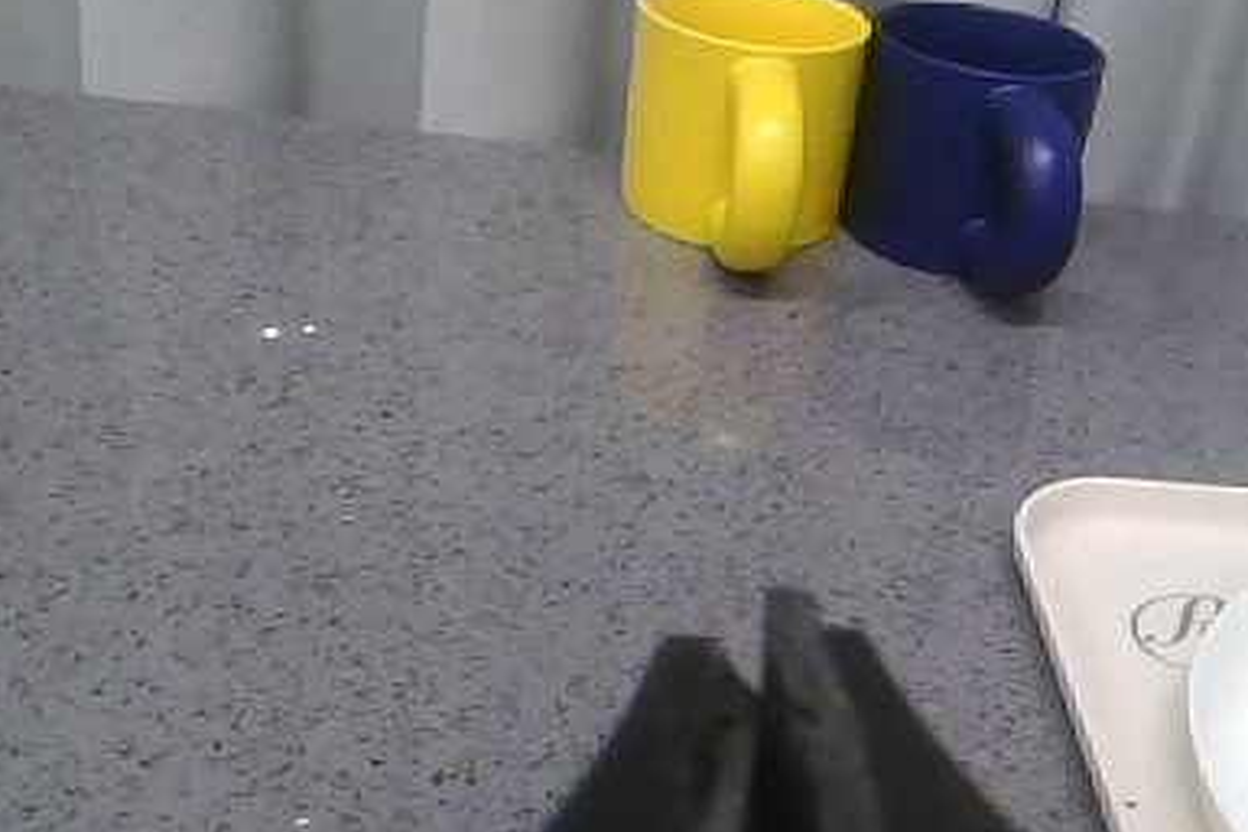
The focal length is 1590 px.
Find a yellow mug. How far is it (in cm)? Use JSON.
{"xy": [745, 60], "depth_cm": 56.0}
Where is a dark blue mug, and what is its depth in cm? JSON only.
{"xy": [963, 180], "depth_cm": 58.2}
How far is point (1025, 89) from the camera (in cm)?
56.0
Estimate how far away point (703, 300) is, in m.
0.56
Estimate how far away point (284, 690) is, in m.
0.36
